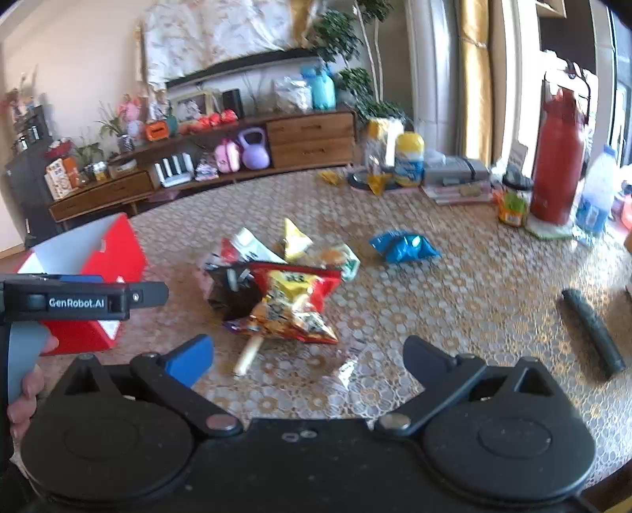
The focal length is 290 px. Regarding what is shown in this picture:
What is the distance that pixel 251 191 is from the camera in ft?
2.16

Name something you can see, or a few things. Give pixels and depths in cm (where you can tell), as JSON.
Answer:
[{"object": "small yellow packet", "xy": [295, 237], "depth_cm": 41.9}, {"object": "red flask", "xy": [556, 158]}, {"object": "blue packet", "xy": [402, 247], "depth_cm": 37.0}, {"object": "pale stick snack", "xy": [247, 357], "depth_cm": 29.3}, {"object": "black rod", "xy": [592, 332]}]

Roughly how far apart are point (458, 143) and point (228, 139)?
1411 millimetres

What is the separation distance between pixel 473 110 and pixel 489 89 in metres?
0.18

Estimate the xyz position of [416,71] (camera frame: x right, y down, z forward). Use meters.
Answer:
(0.618, -1.148, 1.350)

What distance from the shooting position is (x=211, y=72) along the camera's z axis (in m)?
1.52

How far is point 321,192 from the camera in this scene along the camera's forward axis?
608 millimetres

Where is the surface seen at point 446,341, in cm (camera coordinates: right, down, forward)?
(14.7, 7.8, 28.6)

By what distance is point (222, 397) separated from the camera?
26.7 centimetres

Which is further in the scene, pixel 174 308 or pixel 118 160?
pixel 118 160

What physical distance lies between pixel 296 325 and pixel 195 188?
2084 millimetres

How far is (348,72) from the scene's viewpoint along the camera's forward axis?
4.873ft

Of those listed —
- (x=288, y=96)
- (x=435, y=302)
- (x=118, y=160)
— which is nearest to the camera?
(x=435, y=302)

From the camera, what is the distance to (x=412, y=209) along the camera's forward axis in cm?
51.0

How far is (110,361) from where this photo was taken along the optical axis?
31.1 cm

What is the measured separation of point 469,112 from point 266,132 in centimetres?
117.3

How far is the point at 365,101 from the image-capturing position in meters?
1.54
